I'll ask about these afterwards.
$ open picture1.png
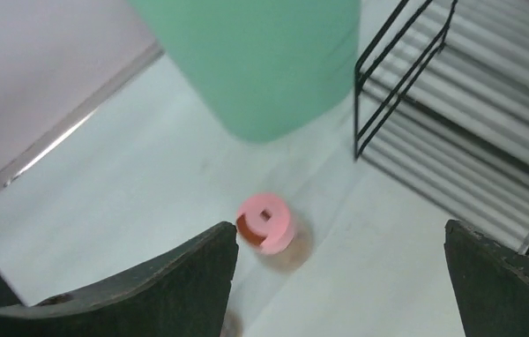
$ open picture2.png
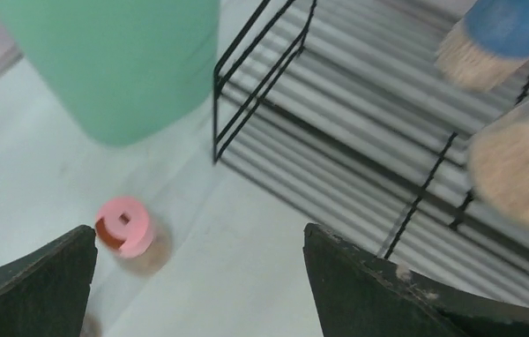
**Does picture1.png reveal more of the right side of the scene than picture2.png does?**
no

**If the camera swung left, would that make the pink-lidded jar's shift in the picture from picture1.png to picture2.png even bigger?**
no

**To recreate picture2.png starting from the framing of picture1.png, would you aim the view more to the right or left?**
right

